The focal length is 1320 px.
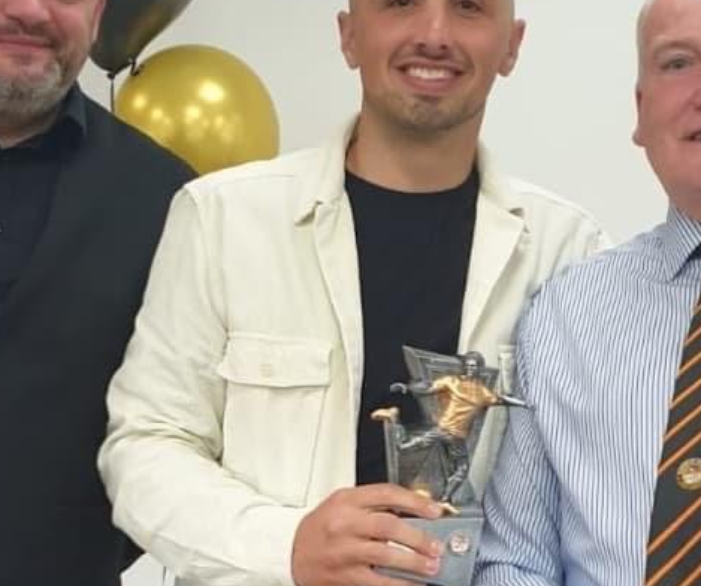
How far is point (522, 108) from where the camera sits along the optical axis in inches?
108

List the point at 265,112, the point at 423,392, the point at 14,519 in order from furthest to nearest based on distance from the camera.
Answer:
the point at 265,112 > the point at 14,519 > the point at 423,392

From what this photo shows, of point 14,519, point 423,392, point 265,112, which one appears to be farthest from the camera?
point 265,112

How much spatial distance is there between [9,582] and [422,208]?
69 centimetres

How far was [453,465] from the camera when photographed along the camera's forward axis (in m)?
1.39

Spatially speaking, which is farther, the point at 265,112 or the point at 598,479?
the point at 265,112

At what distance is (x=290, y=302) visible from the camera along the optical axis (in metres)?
1.60

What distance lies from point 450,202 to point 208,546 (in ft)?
1.72

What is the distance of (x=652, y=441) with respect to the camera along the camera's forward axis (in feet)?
4.52

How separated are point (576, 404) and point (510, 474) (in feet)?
0.38

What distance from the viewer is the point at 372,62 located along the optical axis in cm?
160

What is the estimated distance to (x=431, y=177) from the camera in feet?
5.44

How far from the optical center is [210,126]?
2.38m

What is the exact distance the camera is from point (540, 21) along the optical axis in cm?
273

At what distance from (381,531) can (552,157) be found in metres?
1.52

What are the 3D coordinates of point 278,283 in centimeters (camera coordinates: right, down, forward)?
(-9, -1, 161)

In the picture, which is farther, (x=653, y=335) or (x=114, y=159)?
(x=114, y=159)

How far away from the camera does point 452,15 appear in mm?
1579

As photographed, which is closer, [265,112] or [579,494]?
[579,494]

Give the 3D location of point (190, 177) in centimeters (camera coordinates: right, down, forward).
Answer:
(-23, -17, 192)

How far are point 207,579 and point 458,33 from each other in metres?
0.70

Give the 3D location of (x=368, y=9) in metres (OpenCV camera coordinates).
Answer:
(0.02, -0.34, 1.62)

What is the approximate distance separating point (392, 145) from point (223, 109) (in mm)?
808
